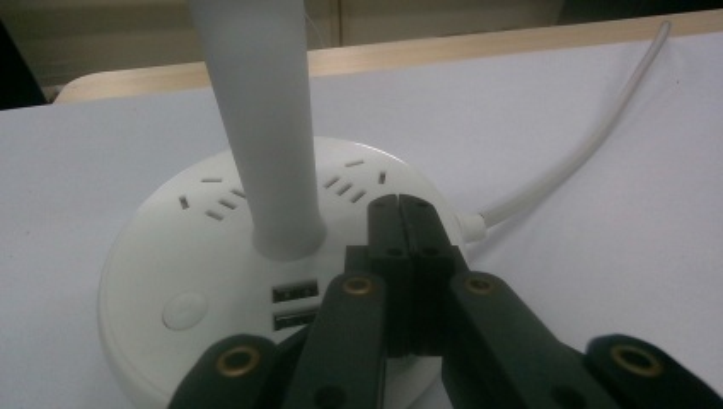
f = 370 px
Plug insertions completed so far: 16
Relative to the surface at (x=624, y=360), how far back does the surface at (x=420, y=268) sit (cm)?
roughly 2.3 centimeters
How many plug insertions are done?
16 insertions
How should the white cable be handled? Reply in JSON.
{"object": "white cable", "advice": "Grip it gently and avoid pulling or bending it sharply where it joins the base."}
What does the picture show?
A dark gripper reaches over a round white base with outlet slots, two USB ports and an upright column, with a white cable running off across a white surface.
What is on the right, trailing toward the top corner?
A white cable
